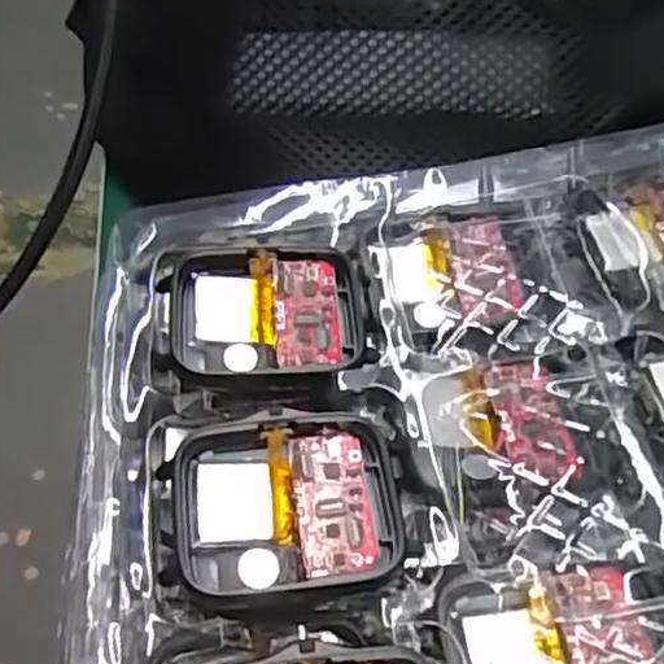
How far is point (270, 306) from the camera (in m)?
0.178
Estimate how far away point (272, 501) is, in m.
0.151
